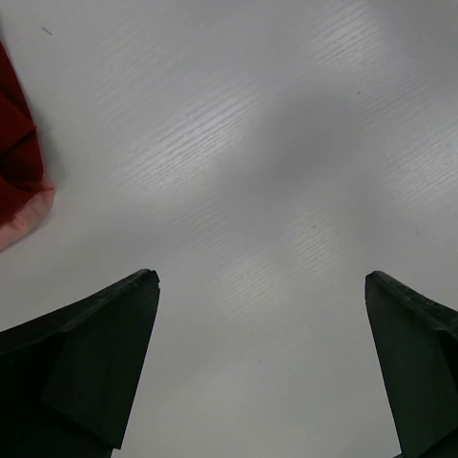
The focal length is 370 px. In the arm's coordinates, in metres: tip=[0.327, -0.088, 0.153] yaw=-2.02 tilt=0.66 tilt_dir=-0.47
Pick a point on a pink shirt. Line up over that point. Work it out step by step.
Pink shirt: at (22, 224)
Going straight down, the gripper lands at: (265, 215)
Offset right in the image ≈ -0.169 m
Offset up in the image ≈ 0.000 m
Image right, in the arm's axes = (cos(yaw), sin(yaw)) = (cos(-2.02), sin(-2.02)) = (-0.434, -0.901)
Image up, in the arm's axes = (-sin(yaw), cos(yaw)) = (0.901, -0.434)
Move = offset right × image right + offset up × image up = -0.169 × (-0.434, -0.901) + 0.000 × (0.901, -0.434) = (0.073, 0.152) m
New position = tip + move = (0.327, -0.088) + (0.073, 0.152) = (0.400, 0.064) m
Length of the move = √(0.073² + 0.152²) = 0.169 m
Lined up to begin with (within 0.02 m)? 0.169 ≥ 0.02, so no
